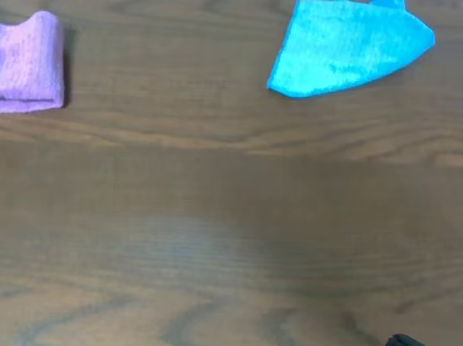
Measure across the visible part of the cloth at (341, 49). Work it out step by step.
Actual size ≈ 18.3 cm
Opposite edges: (281, 49), (427, 49)
Size in pixels = 427 - 281 = 146 px
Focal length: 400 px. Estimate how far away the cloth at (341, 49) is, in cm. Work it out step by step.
Depth = focal length * actual size / size in pixels = 400 * 18.3 / 146 = 50.1 cm
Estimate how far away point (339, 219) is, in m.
0.432
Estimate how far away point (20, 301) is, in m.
0.389
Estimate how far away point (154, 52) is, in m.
0.536
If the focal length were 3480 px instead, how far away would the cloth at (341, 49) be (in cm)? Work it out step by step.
Depth = focal length * actual size / size in pixels = 3480 * 18.3 / 146 = 436.2 cm
